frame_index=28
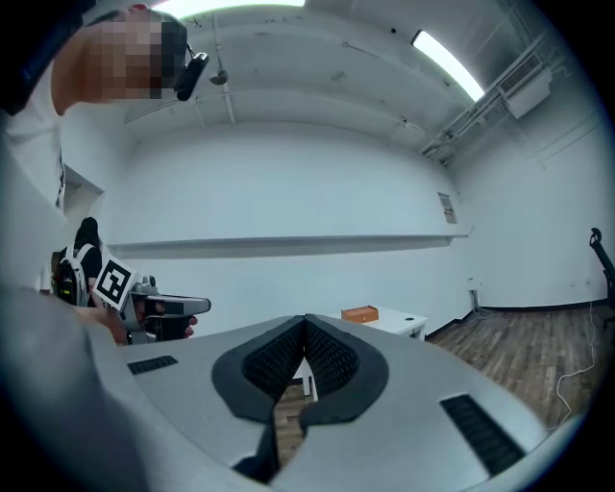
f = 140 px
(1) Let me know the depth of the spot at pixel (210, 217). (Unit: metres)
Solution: ~1.19m
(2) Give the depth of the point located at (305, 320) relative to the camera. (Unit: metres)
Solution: ~0.10m
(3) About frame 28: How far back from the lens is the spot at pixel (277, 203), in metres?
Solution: ~1.34m
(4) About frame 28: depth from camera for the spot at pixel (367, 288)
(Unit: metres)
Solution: ~1.48m
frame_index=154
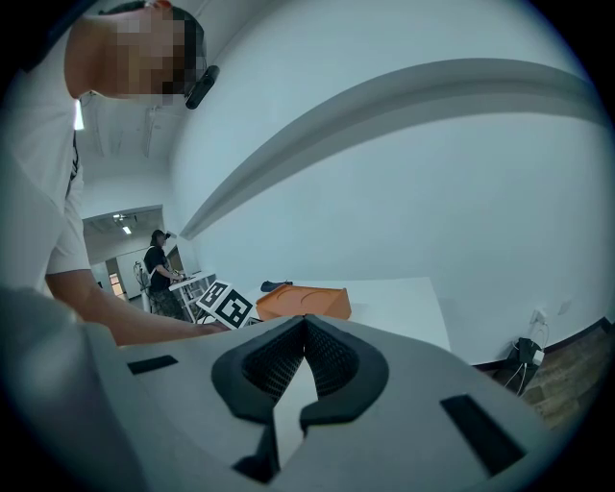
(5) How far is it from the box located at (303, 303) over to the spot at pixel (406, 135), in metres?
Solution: ~0.74m
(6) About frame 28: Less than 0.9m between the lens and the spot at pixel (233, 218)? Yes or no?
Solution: No
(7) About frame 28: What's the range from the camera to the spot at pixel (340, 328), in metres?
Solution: ~0.09m
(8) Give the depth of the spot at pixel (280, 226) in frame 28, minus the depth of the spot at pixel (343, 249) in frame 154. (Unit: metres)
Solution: 0.58m
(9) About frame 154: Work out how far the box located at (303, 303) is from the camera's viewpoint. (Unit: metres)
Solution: ~0.37m
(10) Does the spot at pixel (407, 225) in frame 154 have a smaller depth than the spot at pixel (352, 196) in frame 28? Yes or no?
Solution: Yes
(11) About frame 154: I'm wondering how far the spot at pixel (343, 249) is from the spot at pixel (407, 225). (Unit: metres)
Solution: ~0.32m
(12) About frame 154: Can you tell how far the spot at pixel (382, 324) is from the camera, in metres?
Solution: ~0.29m
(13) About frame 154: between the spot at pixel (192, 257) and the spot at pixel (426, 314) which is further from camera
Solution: The spot at pixel (192, 257)
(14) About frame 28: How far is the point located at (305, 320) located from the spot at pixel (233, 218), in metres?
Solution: ~1.35m
